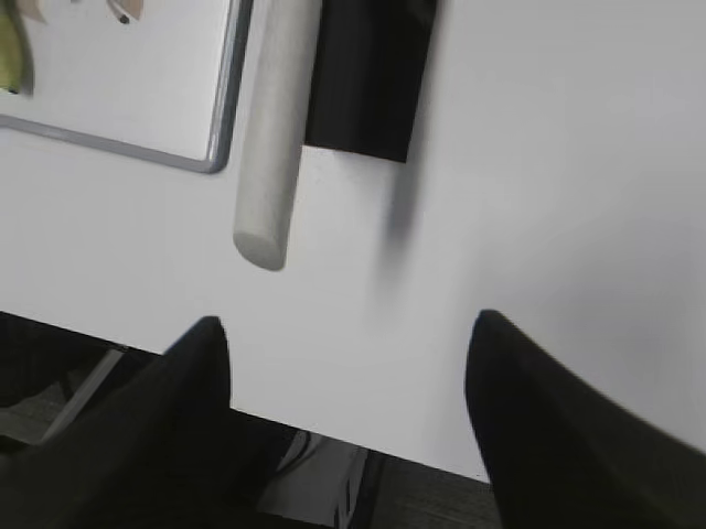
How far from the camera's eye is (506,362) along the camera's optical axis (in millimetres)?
96

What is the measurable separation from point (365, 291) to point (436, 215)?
6.5 centimetres

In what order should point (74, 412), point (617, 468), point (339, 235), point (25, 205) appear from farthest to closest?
1. point (74, 412)
2. point (25, 205)
3. point (339, 235)
4. point (617, 468)

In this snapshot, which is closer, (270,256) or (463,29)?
(270,256)

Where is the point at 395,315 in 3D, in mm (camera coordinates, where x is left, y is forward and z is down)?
(-26, 341, 45)

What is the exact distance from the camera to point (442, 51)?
1.021 feet

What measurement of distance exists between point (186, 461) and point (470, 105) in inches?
10.51

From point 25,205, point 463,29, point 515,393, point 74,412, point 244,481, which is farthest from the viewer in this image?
point 74,412

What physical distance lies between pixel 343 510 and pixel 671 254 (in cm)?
69.3

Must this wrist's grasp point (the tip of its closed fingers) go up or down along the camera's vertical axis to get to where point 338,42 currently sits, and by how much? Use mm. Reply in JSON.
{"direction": "up", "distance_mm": 108}

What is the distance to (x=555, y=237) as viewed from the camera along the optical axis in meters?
0.32

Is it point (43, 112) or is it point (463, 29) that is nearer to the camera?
point (463, 29)

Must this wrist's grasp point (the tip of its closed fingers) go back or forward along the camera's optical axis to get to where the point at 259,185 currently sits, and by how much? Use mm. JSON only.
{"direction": "forward", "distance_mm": 65}

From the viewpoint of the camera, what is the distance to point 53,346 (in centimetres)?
115.5

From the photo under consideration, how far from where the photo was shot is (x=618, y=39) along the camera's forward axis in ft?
0.97

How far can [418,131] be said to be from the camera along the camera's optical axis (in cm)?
32.0

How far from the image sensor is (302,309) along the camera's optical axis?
1.152 ft

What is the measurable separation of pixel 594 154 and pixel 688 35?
76 mm

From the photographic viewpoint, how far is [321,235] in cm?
34.1

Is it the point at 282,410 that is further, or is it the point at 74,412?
the point at 74,412

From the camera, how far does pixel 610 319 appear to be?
0.32 m

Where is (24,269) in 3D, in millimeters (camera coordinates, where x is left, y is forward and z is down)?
(231, 382, 18)

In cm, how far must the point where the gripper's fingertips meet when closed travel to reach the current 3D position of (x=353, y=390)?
24.4

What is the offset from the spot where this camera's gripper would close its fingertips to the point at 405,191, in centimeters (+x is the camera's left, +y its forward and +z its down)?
(-3.2, 20.6, -5.7)

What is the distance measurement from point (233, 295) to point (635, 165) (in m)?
0.26

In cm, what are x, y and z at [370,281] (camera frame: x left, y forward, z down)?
(-0.9, 34.0, 2.4)
